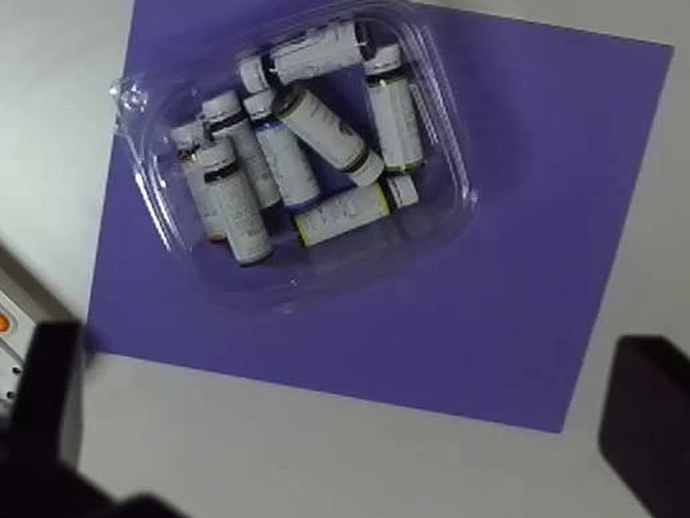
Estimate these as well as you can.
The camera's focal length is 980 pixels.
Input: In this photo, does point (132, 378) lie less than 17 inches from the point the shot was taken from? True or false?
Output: false
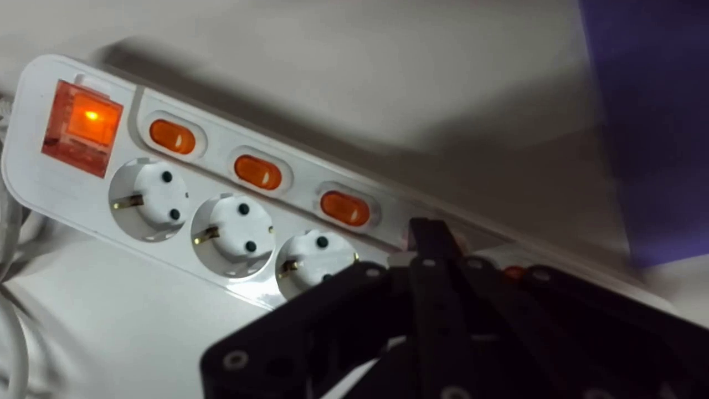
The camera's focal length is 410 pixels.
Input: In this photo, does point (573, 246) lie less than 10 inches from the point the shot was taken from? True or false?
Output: true
